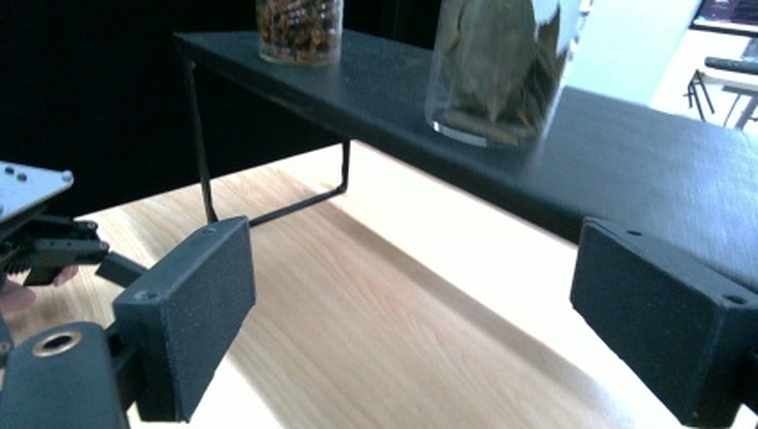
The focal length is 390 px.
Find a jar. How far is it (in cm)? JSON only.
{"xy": [503, 40], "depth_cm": 16.1}
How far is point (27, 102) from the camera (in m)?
1.02
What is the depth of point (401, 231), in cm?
49.3
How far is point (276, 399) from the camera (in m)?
0.29
